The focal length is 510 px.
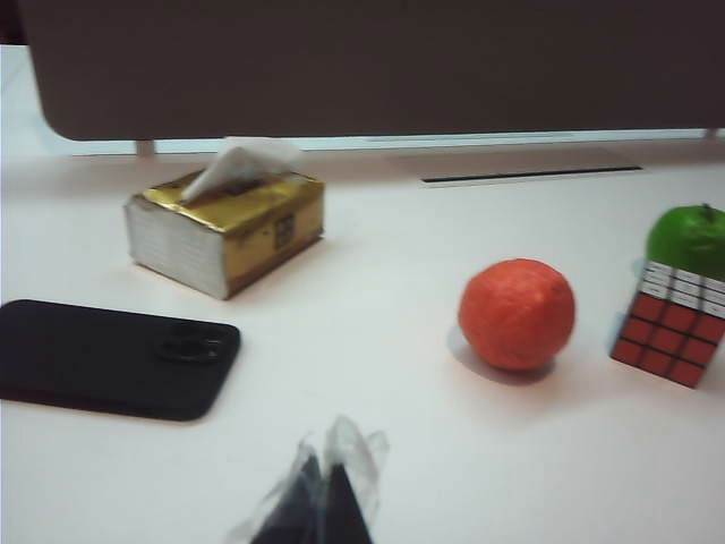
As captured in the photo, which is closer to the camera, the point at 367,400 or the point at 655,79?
the point at 367,400

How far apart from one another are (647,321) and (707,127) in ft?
2.640

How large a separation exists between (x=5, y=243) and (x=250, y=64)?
32.8 cm

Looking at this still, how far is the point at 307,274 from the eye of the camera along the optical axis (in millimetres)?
429

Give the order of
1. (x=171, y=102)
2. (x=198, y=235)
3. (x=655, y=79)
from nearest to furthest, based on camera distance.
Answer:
(x=198, y=235), (x=171, y=102), (x=655, y=79)

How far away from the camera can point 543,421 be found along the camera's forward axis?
312 millimetres

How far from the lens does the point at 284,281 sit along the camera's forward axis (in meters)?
0.417

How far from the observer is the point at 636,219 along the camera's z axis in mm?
602

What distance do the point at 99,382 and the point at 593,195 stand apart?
0.590m

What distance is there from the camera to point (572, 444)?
0.298m

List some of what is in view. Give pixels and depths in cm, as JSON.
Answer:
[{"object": "red fruit", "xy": [517, 314], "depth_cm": 30.9}]

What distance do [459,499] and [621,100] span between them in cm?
78.7

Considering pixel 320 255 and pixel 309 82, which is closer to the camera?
pixel 320 255

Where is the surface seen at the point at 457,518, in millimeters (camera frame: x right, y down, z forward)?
(41, 119, 252)

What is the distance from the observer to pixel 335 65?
25.33 inches

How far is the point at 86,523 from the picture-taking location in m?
0.232

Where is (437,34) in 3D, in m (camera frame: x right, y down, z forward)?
(0.085, -0.309, 0.668)

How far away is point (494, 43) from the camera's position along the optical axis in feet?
2.307
